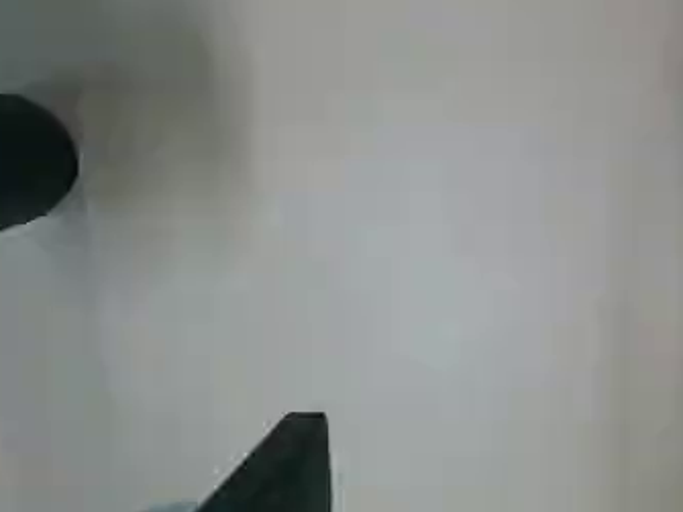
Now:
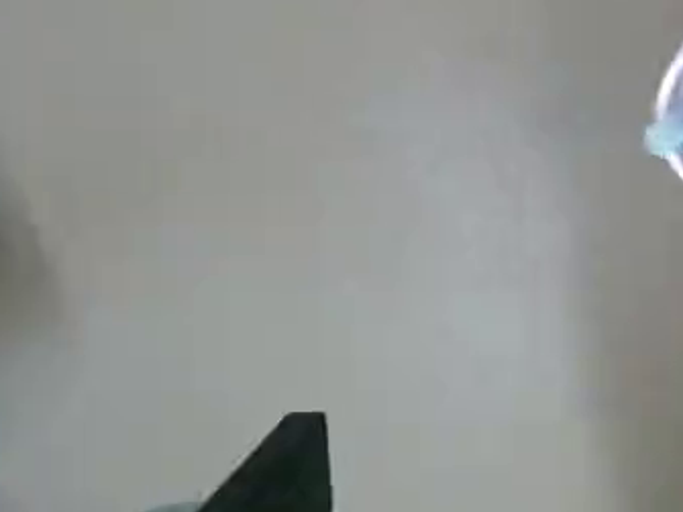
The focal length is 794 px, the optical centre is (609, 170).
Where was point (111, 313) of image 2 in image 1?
[297, 187]
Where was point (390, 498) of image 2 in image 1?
[495, 425]
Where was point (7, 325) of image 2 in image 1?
[186, 171]
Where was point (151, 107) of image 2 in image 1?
[420, 18]
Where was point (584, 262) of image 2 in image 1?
out of view
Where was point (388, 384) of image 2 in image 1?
[536, 319]
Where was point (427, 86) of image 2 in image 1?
[670, 75]
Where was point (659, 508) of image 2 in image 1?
out of view
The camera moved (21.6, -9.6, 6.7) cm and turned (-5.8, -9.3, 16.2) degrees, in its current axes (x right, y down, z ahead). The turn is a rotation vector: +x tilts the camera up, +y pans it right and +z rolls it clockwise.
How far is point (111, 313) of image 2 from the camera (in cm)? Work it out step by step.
Same point in image 1: (297, 187)
Lens distortion: small
Without the rotation = (297, 187) rotated by (5.8, 9.3, -16.2) degrees = (442, 173)
Shift in x = 442 - 111 = 331 px
Pixels from centre = 442 - 609 = -167 px
Depth = (focal length * move right - pixels from centre * move ahead) / shift = (794 * 21.6 - (-167) * 6.7) / 331 = (17150.4 - (-1118.9)) / 331 = 18269.3 / 331 = 55.2 cm
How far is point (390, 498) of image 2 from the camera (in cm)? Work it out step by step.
Same point in image 1: (495, 425)
Lens distortion: small
Without the rotation = (495, 425) rotated by (5.8, 9.3, -16.2) degrees = (686, 342)
Shift in x = 686 - 390 = 296 px
Pixels from centre = 686 - 609 = 77 px
Depth = (focal length * move right - pixels from centre * move ahead) / shift = (794 * 21.6 - 77 * 6.7) / 296 = (17150.4 - 515.9) / 296 = 16634.5 / 296 = 56.2 cm
